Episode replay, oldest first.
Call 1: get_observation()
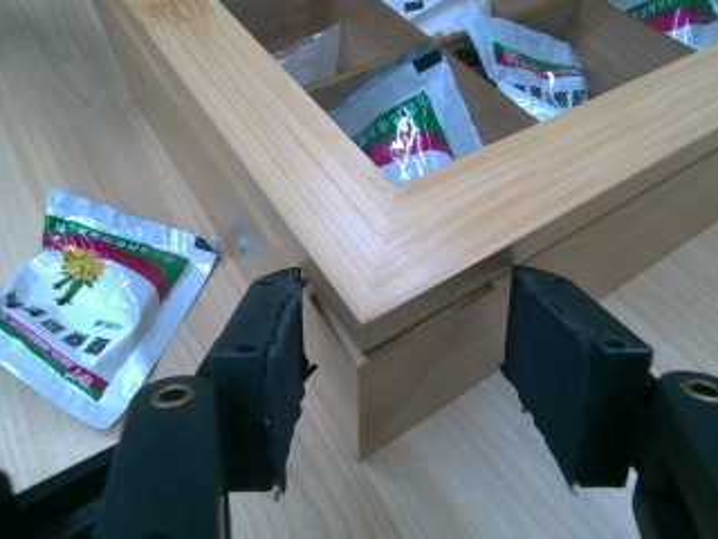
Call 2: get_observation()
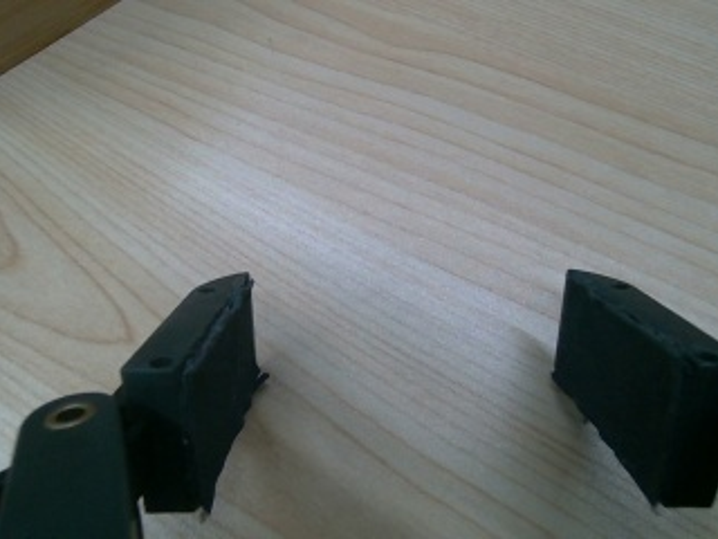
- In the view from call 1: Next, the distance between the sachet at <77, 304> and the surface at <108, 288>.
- It's about 1.2 centimetres.
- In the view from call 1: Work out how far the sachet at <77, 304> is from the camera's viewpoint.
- Maybe 18.2 centimetres.
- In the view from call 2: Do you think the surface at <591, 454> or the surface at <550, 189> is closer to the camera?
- It looks like the surface at <591, 454> is nearer.
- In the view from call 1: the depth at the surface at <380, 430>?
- Approximately 14.3 centimetres.
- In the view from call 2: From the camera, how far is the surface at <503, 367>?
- Close to 10.6 centimetres.
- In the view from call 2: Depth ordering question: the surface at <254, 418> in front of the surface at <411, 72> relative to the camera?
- Yes.
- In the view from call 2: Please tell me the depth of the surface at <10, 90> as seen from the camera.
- 15.4 centimetres from the camera.
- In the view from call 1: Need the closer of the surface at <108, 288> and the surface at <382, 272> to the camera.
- Going with the surface at <382, 272>.
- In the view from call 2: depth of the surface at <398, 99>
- Its depth is about 14.9 centimetres.
